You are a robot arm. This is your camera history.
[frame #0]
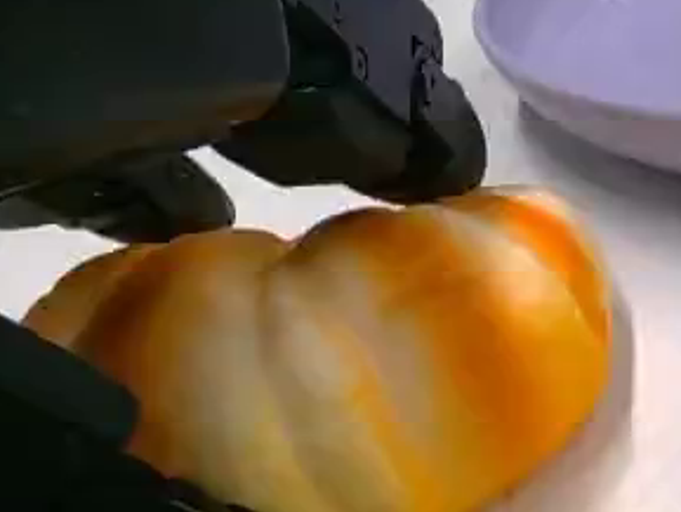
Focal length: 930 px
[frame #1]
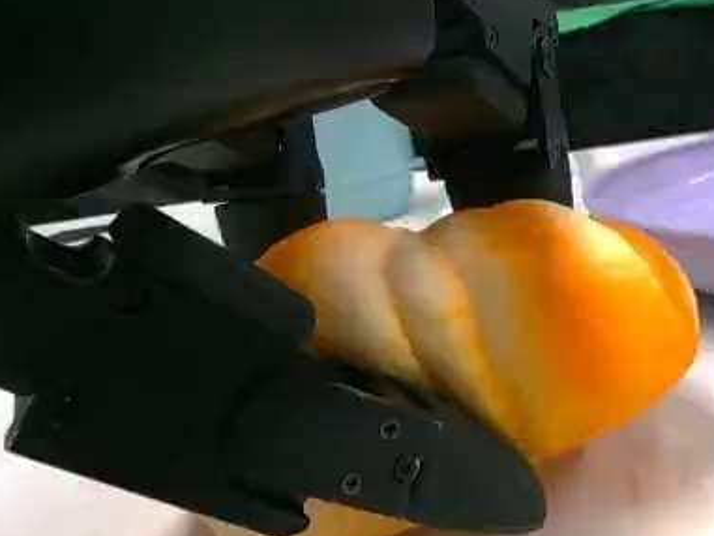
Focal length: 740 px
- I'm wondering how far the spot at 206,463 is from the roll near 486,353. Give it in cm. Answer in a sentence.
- The distance is about 4.9 centimetres.
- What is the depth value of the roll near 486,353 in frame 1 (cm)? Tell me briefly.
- Looks like 12.0 centimetres.
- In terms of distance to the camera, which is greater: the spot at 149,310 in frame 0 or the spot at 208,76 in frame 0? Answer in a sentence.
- The spot at 149,310 in frame 0, it's more distant.
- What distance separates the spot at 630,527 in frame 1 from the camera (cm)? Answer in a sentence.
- Its depth is about 12.6 centimetres.
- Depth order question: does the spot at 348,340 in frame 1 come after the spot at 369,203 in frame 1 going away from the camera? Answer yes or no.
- No.
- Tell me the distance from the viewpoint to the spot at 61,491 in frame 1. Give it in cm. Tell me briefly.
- Depth: 19.0 centimetres.
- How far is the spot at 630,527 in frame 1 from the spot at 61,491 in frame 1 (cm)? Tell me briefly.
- ~13.7 centimetres
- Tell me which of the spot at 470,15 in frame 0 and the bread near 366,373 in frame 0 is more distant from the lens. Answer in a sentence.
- I'd go with the spot at 470,15 in frame 0.
